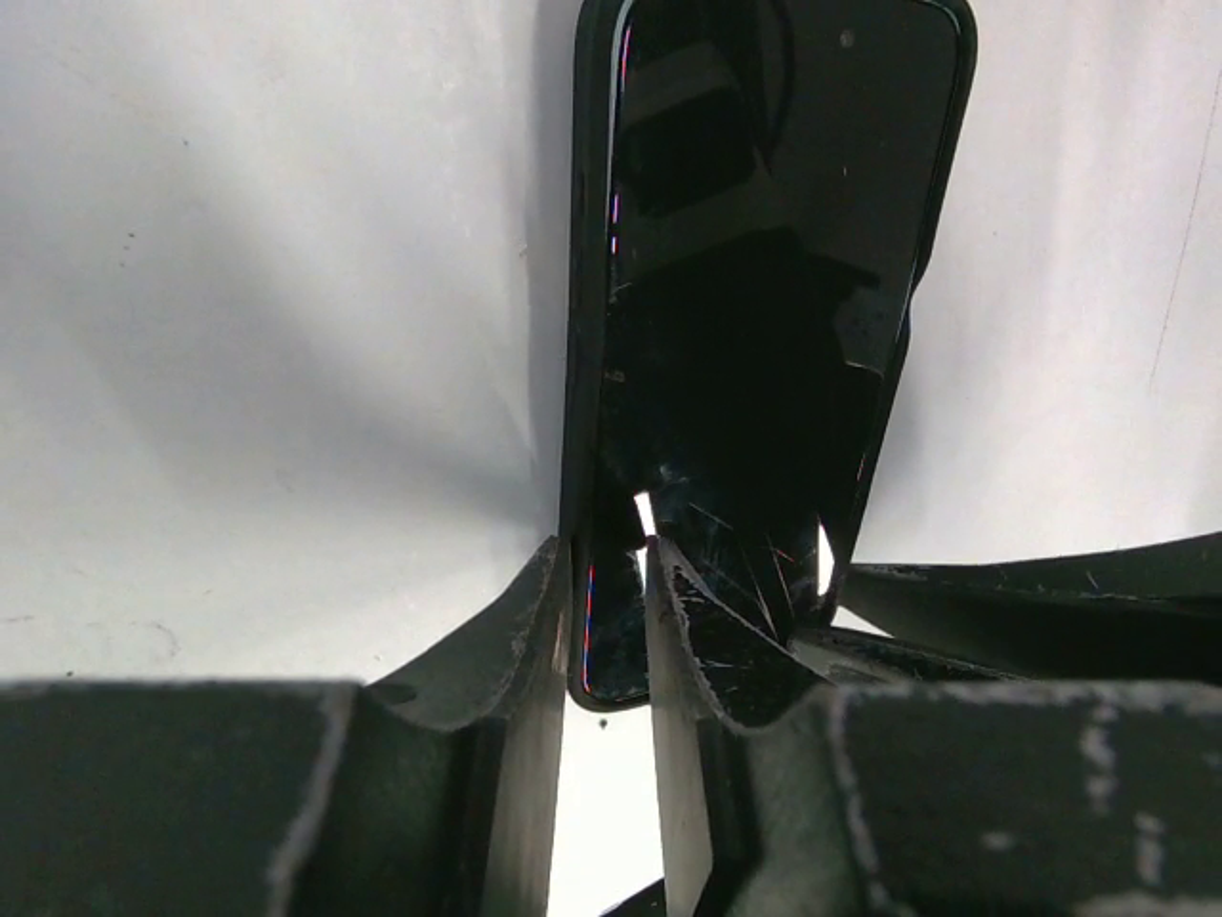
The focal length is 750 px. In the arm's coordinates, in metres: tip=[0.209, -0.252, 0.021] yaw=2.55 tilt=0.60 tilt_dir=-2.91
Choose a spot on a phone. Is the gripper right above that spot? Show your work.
Phone: pixel (764, 289)
Where the gripper would land: (593, 536)
Gap right in the image: about 0.037 m
Gap up in the image: about 0.047 m
Image right, in the arm's axes = (cos(yaw), sin(yaw)) = (cos(2.55), sin(2.55)) = (-0.830, 0.558)
Image up, in the arm's axes = (-sin(yaw), cos(yaw)) = (-0.558, -0.830)
Move = gap right * image right + gap up * image up = 0.037 * (-0.830, 0.558) + 0.047 * (-0.558, -0.830) = (-0.057, -0.018) m
Goal = tip + move = (0.209, -0.252) + (-0.057, -0.018) = (0.152, -0.270) m
Length of the move = sqrt((-0.057)^2 + (-0.018)^2) = 0.060 m
Lined up (within 0.02 m)? 0.060 >= 0.02, so no
